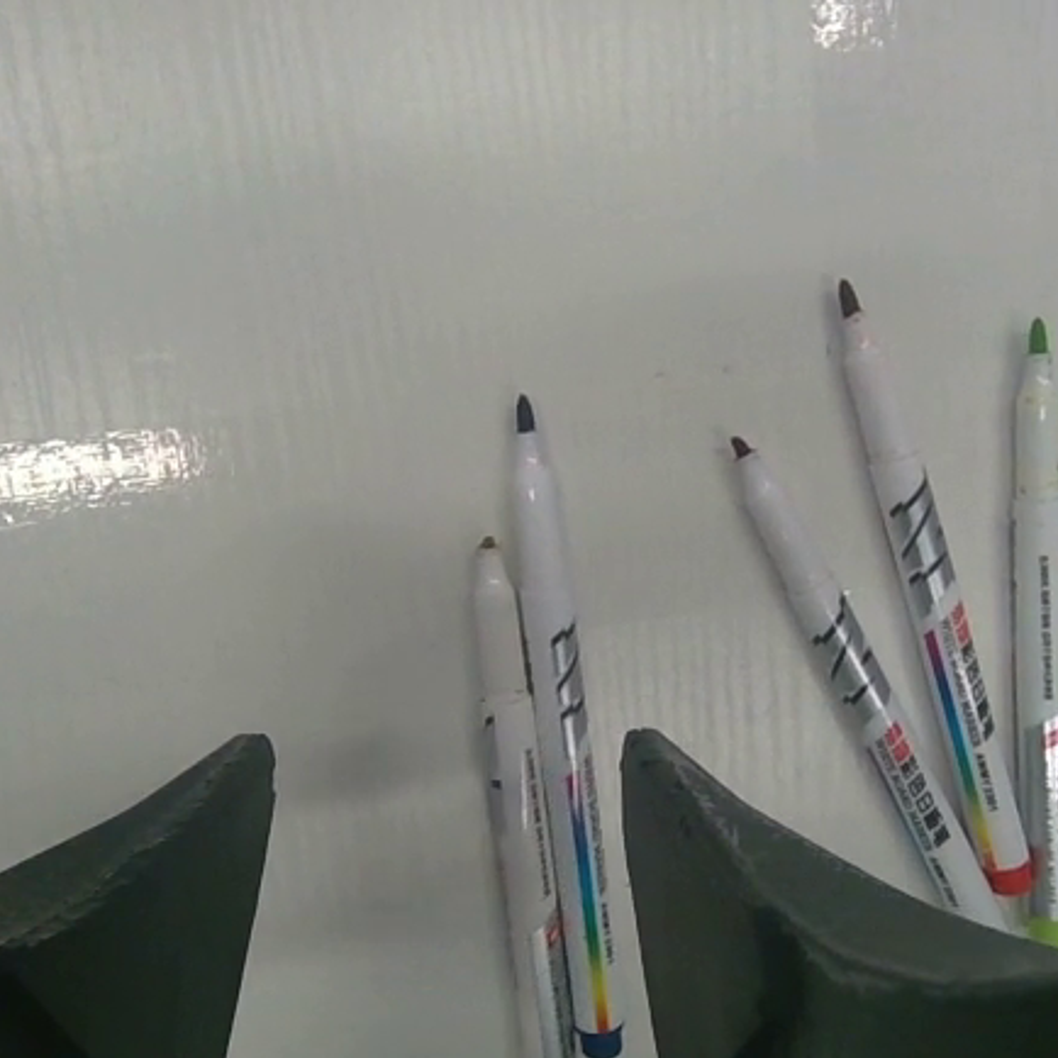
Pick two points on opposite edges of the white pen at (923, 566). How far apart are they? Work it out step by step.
Real size ≈ 13.3 cm
Endpoints: (845, 280), (1014, 894)
Apparent size = √((1014 - 845)² + (894 - 280)²) = 637 px
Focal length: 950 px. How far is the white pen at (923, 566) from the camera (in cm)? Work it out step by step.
Depth = focal length · real size / apparent size = 950 · 13.3 / 637 = 19.8 cm
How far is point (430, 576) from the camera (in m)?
0.18
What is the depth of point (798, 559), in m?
0.18
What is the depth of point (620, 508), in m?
0.18
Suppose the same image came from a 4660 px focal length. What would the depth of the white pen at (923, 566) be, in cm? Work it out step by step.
Depth = focal length · real size / apparent size = 4660 · 13.3 / 637 = 97.3 cm
